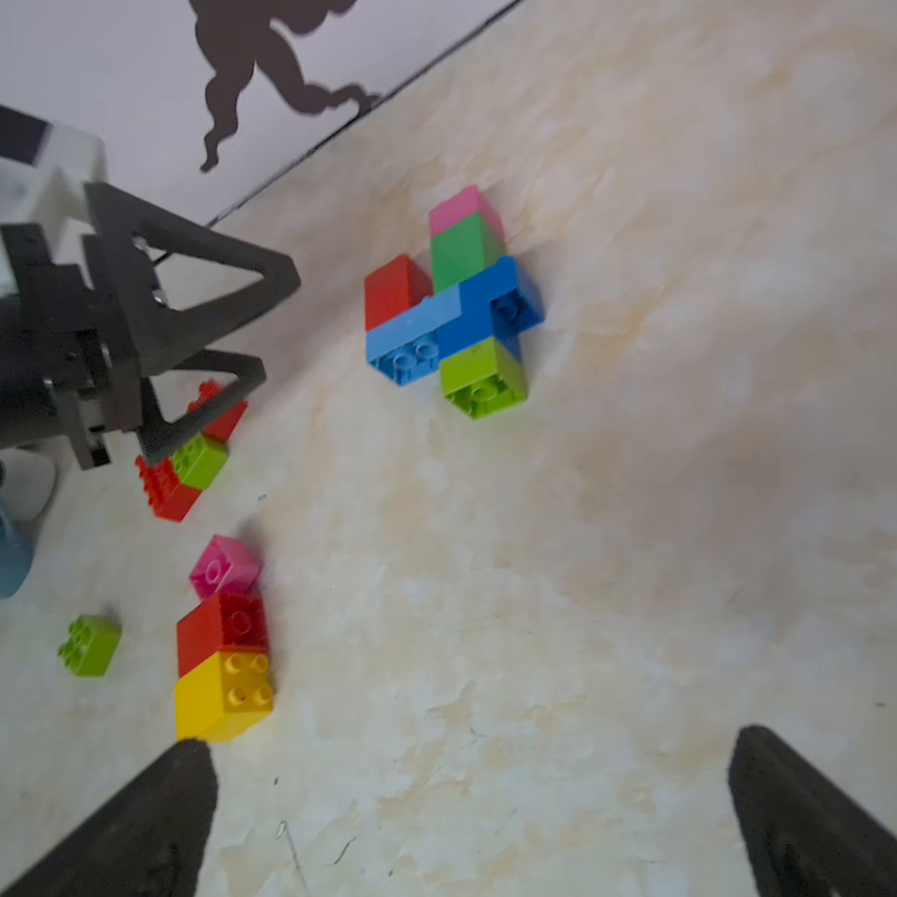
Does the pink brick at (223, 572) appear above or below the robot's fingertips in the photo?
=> above
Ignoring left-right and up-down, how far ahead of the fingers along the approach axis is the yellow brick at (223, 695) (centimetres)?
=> 13.9 centimetres
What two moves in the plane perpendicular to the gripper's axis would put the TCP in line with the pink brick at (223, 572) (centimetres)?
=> 15.7 centimetres to the left; 12.0 centimetres down
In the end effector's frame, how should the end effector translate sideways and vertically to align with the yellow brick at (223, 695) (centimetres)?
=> 13.3 centimetres to the left; 14.3 centimetres down
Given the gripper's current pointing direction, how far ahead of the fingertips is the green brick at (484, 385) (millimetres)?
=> 194 millimetres
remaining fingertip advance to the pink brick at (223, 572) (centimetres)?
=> 20.7 centimetres
